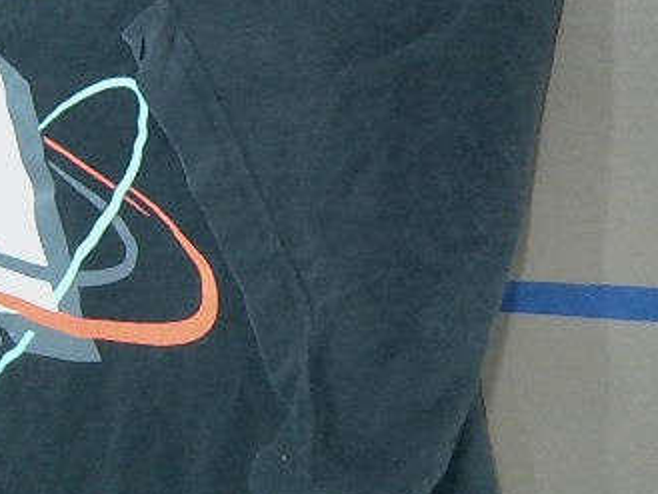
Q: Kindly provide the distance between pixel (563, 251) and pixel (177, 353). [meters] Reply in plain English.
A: A string stretched from pixel (563, 251) to pixel (177, 353) would measure 0.146 m.
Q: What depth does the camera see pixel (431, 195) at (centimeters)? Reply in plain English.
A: Along the camera's viewing axis, pixel (431, 195) is 27.3 cm out.
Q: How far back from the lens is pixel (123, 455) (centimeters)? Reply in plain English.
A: From the lens, pixel (123, 455) is about 35.2 cm away.
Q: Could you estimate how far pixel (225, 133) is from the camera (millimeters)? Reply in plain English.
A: Pixel (225, 133) sits 322 mm from the camera.
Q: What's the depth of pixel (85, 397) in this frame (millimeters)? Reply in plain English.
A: Pixel (85, 397) sits 361 mm from the camera.
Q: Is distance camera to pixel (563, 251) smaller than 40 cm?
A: Yes
